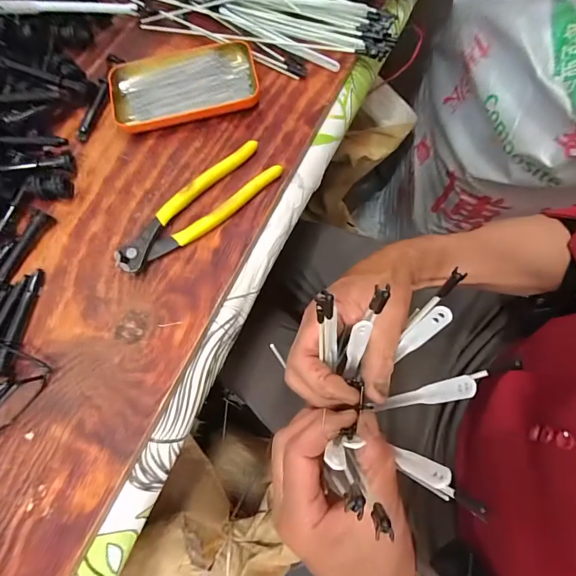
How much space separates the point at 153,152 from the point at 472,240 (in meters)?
0.310

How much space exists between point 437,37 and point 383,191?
401 millimetres

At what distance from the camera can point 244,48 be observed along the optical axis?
0.381 m

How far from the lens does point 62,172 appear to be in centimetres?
35.1

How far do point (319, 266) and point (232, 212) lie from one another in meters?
0.268

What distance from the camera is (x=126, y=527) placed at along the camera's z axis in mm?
295

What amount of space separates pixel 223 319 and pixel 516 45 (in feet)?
1.771

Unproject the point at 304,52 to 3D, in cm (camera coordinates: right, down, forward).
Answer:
(1.8, -24.6, 38.1)

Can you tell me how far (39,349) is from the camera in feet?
1.036

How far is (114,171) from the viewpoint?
362 mm

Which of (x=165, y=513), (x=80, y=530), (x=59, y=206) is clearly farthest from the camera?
(x=165, y=513)

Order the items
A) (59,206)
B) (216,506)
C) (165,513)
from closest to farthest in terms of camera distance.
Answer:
1. (59,206)
2. (165,513)
3. (216,506)

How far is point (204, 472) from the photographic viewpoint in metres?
0.641

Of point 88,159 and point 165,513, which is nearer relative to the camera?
point 88,159

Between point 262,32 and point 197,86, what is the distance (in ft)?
0.308

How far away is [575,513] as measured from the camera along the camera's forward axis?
209mm

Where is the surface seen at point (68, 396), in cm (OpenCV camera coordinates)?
(-18.2, 9.0, 30.3)

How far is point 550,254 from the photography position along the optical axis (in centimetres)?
32.1

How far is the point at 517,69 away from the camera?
1.603ft

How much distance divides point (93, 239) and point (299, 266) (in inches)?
12.10

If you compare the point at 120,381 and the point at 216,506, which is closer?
the point at 120,381

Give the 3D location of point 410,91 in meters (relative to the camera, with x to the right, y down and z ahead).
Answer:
(0.313, -0.503, 0.935)

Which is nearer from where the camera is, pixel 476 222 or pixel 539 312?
pixel 539 312
